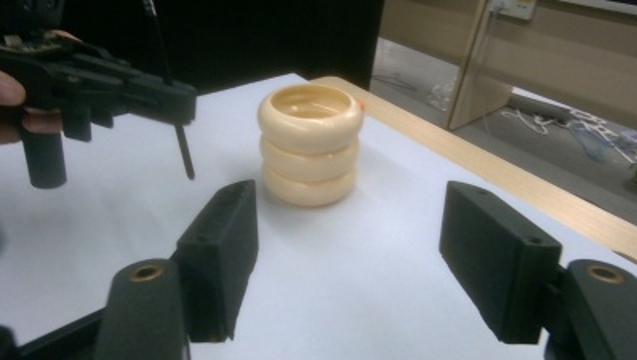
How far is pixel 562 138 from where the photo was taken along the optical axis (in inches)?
73.30

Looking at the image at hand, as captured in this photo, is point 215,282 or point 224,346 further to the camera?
point 224,346

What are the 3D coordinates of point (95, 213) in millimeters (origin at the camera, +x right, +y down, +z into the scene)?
(-219, 33, 338)

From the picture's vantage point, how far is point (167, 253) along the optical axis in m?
0.31

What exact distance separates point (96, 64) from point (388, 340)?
0.28 metres

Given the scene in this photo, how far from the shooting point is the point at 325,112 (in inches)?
14.84

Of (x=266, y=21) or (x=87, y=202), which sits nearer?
(x=87, y=202)

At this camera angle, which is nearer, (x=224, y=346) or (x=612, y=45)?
(x=224, y=346)

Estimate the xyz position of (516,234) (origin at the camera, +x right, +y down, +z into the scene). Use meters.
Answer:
(0.041, 0.011, 0.072)

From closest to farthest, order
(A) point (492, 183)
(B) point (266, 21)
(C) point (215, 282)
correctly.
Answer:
(C) point (215, 282), (A) point (492, 183), (B) point (266, 21)

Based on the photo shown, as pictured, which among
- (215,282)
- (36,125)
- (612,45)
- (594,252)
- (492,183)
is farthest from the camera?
(612,45)

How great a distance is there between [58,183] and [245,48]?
830 millimetres

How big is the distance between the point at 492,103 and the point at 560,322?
2.22m

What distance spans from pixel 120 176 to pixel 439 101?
2123 millimetres

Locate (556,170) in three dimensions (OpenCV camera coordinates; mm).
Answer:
(1117, -45, 1626)

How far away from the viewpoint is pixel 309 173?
12.88 inches

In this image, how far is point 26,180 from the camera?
14.63 inches

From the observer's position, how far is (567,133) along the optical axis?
1.91 meters

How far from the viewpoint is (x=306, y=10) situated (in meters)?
1.08

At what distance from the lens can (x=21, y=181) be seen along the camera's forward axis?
370 mm

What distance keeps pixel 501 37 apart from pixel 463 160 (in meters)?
1.31

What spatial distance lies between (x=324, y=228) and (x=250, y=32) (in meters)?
0.83

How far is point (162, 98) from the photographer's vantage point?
22.4cm
